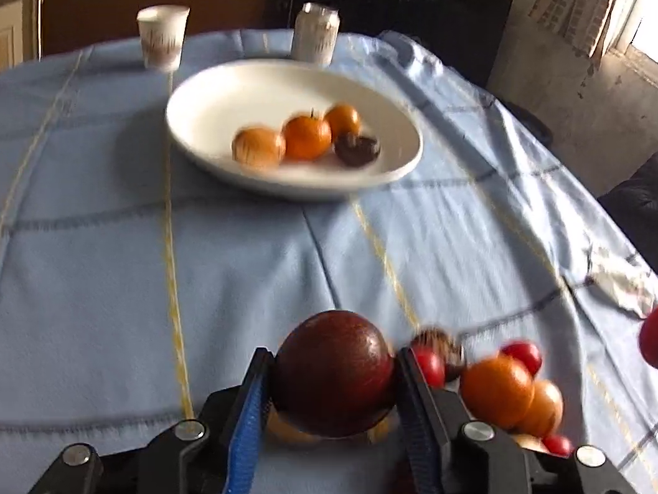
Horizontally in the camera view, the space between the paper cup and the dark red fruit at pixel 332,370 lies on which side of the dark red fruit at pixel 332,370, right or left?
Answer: Left.
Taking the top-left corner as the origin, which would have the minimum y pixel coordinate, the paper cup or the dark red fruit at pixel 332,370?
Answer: The paper cup.
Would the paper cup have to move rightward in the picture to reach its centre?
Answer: Yes.
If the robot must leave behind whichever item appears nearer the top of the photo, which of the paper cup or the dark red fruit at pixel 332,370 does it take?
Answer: The dark red fruit.
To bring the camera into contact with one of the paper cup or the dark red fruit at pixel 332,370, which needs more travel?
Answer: The paper cup.
